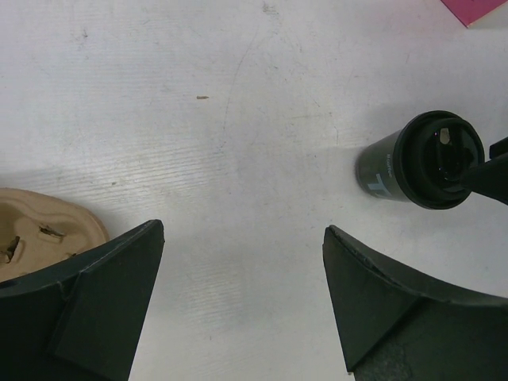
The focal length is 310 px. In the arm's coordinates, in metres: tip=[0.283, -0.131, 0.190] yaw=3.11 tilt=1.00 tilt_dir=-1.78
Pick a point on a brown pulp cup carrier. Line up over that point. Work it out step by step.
Brown pulp cup carrier: pixel (44, 229)
Where the gripper would land: (205, 225)
Error right in the image: about -0.138 m
Error up in the image: about -0.004 m
Image right, in the arm's axes = (cos(yaw), sin(yaw)) = (cos(3.11), sin(3.11)) = (-1.000, 0.032)
Image up, in the arm's axes = (-sin(yaw), cos(yaw)) = (-0.032, -1.000)
Move = error right * image right + error up * image up = -0.138 * (-1.000, 0.032) + (-0.004) * (-0.032, -1.000) = (0.138, 0.000) m
Goal = tip + move = (0.283, -0.131) + (0.138, 0.000) = (0.421, -0.131) m
Distance to move = sqrt(0.138^2 + 0.000^2) = 0.138 m
Lined up before moving (within 0.02 m)? 0.138 >= 0.02, so no
